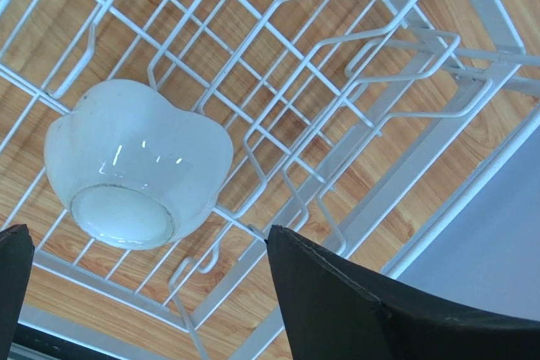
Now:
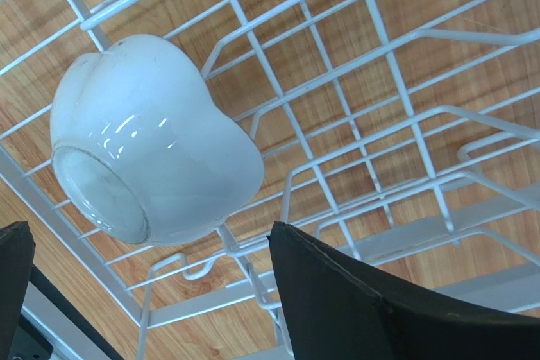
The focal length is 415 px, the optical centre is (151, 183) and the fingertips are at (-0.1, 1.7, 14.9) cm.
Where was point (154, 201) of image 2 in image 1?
[168, 196]
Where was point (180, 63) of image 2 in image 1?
[141, 89]
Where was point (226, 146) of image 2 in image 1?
[198, 135]
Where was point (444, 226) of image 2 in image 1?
[365, 126]
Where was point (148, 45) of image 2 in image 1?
[109, 87]
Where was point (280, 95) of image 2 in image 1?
[208, 86]
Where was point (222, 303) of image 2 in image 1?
[238, 281]
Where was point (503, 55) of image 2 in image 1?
out of view
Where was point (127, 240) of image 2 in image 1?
[157, 243]
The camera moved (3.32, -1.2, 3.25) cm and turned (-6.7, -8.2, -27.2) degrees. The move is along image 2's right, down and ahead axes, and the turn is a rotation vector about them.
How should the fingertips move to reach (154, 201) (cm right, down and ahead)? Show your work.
Same point in image 1: (168, 196)
Lens distortion: small
Without the rotation = (168, 196) rotated by (6.7, 8.2, 27.2) degrees = (230, 169)
Disparity in x = 230 - 154 = 76 px
Pixels from centre = 230 - 151 = 79 px
Depth = (focal length × move right - pixels from centre × move ahead) / disparity = (415 × 3.32 - 79 × 3.25) / 76 = (1377.8 - 256.75) / 76 = 1121.05 / 76 = 14.8 cm
Right of the camera = (x - centre x) × depth / focal length = (154 - 151) × 14.8 / 415 = 0.1 cm
Down from the camera = (y - centre y) × depth / focal length = (201 - 183) × 14.8 / 415 = 0.6 cm
From the fingertips = (right, down, depth) - fingertips = (0.1, 0.6, 14.8) - (-0.1, 1.7, 14.9) = (0.2, -1.1, -0.1) cm
If I closed now, would that point be between the fingertips? maybe
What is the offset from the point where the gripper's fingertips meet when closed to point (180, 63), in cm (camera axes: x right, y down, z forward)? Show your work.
Same point in image 1: (141, 89)
Lens distortion: small
Without the rotation = (141, 89) rotated by (6.7, 8.2, 27.2) degrees = (257, 57)
Disparity in x = 257 - 180 = 77 px
Pixels from centre = 257 - 151 = 106 px
Depth = (focal length × move right - pixels from centre × move ahead) / disparity = (415 × 3.32 - 106 × 3.25) / 77 = (1377.8 - 344.5) / 77 = 1033.3 / 77 = 13.4 cm
Right of the camera = (x - centre x) × depth / focal length = (180 - 151) × 13.4 / 415 = 0.9 cm
Down from the camera = (y - centre y) × depth / focal length = (63 - 183) × 13.4 / 415 = -3.9 cm
From the fingertips = (right, down, depth) - fingertips = (0.9, -3.9, 13.4) - (-0.1, 1.7, 14.9) = (1.0, -5.6, -1.5) cm
If I closed now, would that point be between the fingertips? no
